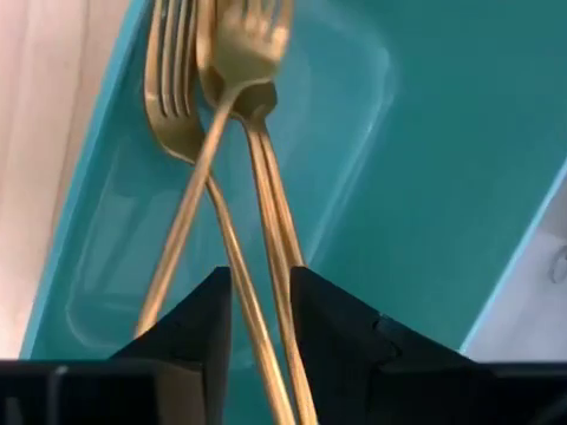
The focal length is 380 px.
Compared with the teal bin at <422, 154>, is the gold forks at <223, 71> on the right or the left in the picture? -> left
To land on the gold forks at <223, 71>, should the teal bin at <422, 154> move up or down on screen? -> up
